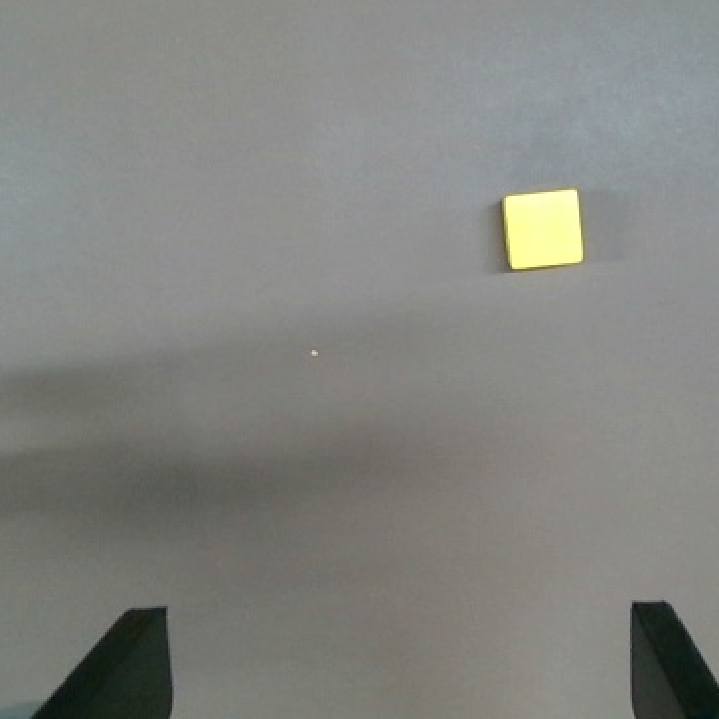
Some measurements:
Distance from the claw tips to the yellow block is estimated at 39.5cm.
